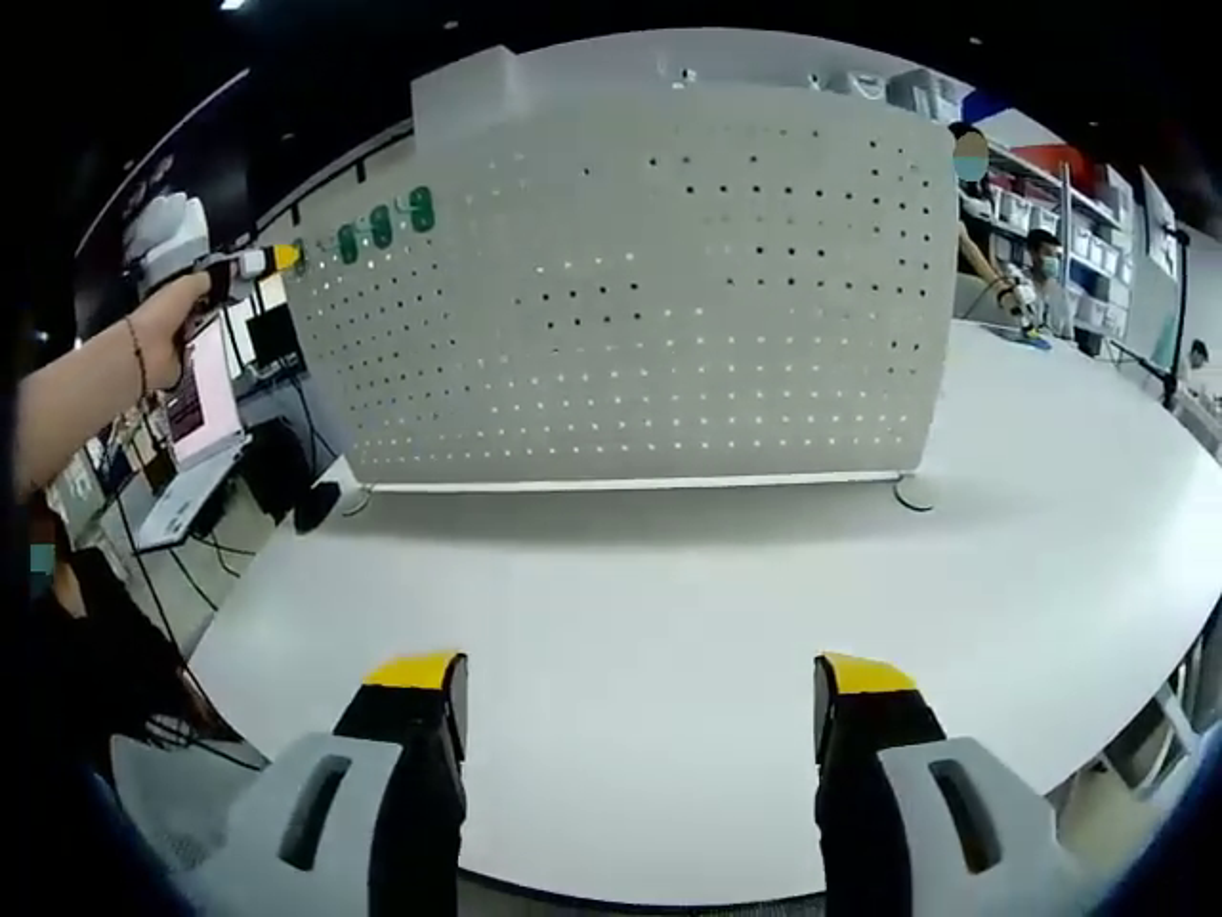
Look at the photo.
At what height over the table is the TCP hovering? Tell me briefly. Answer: I'd estimate 13.9 cm.
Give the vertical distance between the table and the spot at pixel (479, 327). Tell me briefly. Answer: Its height is 18.9 cm.
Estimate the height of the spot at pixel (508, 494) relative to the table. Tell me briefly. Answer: It's 0.0 cm up.
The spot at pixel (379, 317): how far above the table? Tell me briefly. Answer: It's 22.5 cm up.
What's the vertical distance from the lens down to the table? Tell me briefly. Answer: The camera is at 25.8 cm.
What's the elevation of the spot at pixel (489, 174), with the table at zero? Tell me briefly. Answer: It's 32.7 cm up.
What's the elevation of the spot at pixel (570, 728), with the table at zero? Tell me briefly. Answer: Its height is 0.0 cm.
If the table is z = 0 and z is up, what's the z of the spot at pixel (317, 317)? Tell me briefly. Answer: Its height is 25.3 cm.
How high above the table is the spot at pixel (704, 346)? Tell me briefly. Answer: Its height is 14.9 cm.
